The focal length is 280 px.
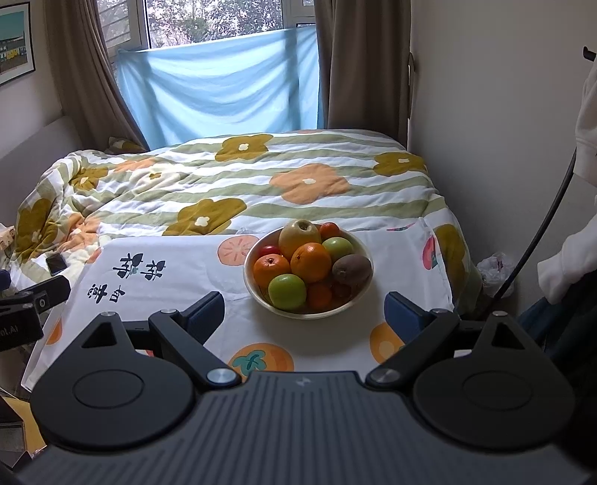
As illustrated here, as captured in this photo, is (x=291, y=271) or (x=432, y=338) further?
(x=291, y=271)

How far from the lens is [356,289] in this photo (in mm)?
391

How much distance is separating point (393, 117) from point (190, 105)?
1.247 metres

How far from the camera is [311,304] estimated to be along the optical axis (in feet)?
1.238

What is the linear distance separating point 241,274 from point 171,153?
113.6 centimetres

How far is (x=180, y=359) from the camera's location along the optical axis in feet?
0.213

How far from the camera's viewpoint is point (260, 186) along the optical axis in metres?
1.016

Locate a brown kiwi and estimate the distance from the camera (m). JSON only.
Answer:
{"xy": [352, 268], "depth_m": 0.381}

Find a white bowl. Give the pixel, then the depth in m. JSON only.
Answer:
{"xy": [251, 261], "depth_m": 0.441}

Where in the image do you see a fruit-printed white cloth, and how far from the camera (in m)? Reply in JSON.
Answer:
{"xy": [179, 272], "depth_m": 0.467}

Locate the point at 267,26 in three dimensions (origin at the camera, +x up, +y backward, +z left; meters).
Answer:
(1.191, -1.293, 0.199)

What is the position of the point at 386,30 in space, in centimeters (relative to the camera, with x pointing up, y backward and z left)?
(106.3, -114.6, -44.8)

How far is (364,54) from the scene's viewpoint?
123.6 cm

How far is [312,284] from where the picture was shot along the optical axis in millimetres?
389

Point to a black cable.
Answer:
(537,238)

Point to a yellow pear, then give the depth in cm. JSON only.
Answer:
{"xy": [299, 233], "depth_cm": 43.7}

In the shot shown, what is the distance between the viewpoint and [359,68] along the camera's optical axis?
50.84 inches

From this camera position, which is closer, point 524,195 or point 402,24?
point 524,195

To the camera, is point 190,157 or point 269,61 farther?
point 269,61

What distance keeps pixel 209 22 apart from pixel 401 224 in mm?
1534

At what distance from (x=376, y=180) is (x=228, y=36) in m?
1.231

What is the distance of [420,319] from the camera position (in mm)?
98
